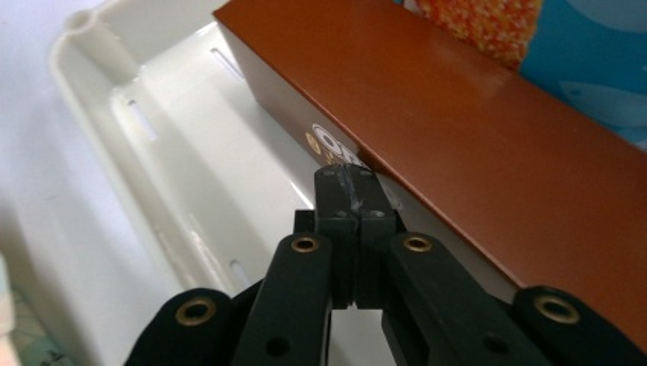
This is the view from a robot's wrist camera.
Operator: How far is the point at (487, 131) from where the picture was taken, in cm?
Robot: 9.6cm
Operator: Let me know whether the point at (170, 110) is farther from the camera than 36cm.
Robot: nope
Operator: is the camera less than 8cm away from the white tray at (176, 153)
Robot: nope
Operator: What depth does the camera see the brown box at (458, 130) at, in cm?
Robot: 9.6cm
